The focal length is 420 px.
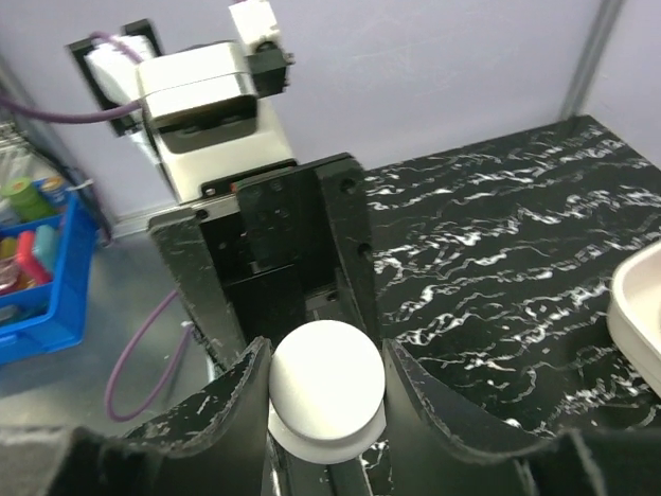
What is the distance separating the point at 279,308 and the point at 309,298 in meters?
0.018

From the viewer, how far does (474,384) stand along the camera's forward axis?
0.532m

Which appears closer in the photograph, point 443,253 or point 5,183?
point 443,253

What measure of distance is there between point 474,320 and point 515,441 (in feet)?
1.781

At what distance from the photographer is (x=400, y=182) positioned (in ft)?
2.464

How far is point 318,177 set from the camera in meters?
0.194

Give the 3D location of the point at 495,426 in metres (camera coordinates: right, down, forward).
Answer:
(0.031, 0.034, 0.078)

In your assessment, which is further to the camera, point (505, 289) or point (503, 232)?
point (503, 232)

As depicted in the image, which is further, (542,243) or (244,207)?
(542,243)

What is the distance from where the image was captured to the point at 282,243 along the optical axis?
21.4 cm

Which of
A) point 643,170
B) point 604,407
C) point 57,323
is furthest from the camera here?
point 643,170

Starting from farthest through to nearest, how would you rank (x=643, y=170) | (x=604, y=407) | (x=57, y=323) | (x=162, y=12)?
(x=643, y=170), (x=162, y=12), (x=57, y=323), (x=604, y=407)

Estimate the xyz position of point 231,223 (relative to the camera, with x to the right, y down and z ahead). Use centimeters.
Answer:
(-4.9, -1.2, 20.5)

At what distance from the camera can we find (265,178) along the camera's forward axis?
0.198 metres

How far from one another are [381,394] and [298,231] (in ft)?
0.348

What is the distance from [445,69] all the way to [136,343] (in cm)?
73.2

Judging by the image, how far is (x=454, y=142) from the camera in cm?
94.5

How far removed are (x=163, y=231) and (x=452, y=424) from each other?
14.1 centimetres

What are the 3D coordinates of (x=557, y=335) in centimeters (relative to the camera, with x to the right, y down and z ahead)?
(30.9, 11.9, 55.8)

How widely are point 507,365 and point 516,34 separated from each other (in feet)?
2.045

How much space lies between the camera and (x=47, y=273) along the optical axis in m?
0.578

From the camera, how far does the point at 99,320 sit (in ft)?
2.066

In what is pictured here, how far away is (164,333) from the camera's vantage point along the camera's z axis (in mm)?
610
